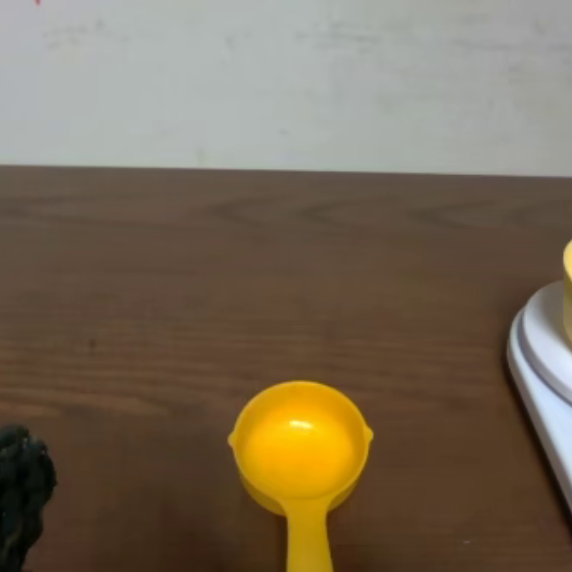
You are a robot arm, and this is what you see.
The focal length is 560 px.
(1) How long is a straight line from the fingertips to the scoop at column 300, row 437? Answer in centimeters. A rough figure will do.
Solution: 20
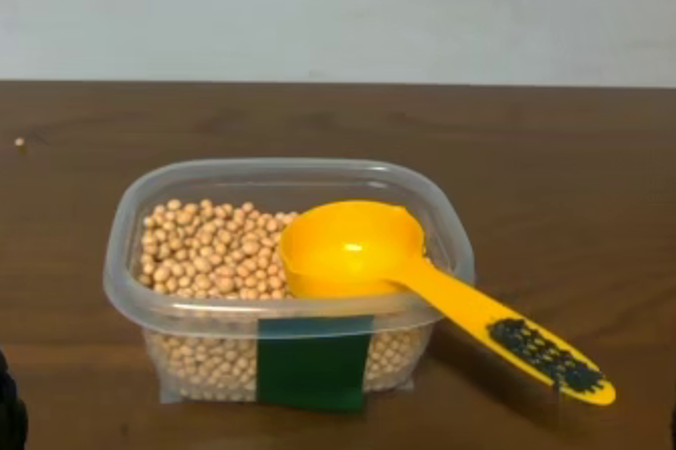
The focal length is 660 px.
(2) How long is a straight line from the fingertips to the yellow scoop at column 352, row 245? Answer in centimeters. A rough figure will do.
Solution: 20
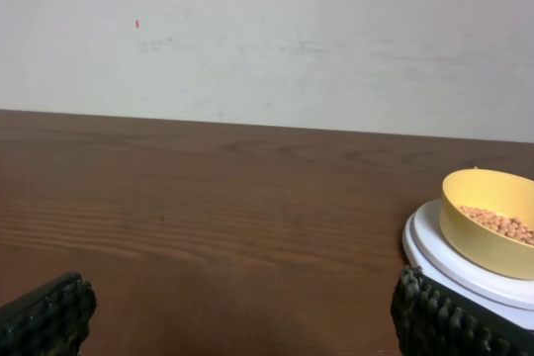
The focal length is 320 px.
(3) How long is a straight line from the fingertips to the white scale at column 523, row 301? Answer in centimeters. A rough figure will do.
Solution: 28
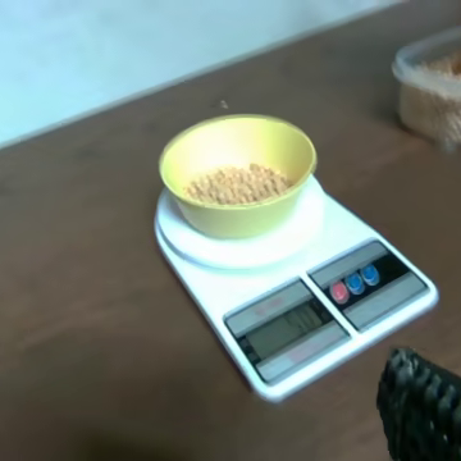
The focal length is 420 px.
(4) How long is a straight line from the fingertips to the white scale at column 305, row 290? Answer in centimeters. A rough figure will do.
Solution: 22
